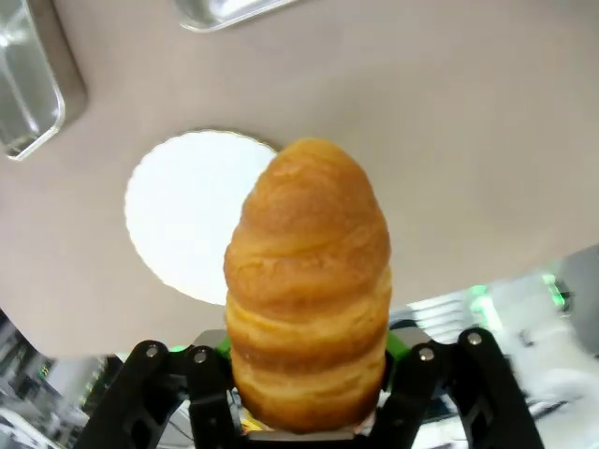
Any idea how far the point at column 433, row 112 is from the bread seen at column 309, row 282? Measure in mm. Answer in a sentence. The Euclidean distance from the point at column 433, row 112 to the bread seen at column 309, row 282 measures 231 millimeters.
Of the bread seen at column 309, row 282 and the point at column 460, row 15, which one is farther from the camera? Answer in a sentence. Of the two, the point at column 460, row 15 and the bread seen at column 309, row 282, the farther is the point at column 460, row 15.
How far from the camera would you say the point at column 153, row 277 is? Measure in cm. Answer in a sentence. The point at column 153, row 277 lies at roughly 40.4 centimeters from the camera.
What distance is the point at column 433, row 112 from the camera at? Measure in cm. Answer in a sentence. The z-distance from the camera to the point at column 433, row 112 is 25.3 centimeters.
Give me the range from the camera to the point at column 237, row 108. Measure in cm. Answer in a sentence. Relative to the camera, the point at column 237, row 108 sits at a depth of 28.7 centimeters.
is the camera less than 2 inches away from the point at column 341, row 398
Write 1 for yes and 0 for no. 0
